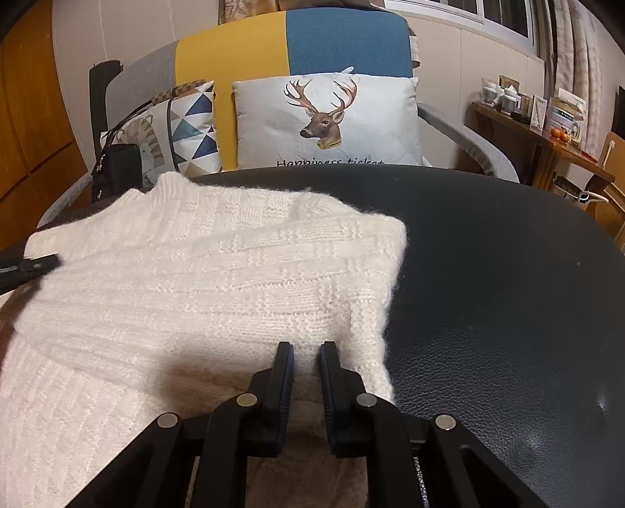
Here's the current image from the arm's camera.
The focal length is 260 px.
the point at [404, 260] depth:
17 cm.
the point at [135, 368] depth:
11 cm.
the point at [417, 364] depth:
11 cm.
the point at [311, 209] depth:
19 cm.
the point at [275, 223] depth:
19 cm.
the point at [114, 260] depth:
17 cm.
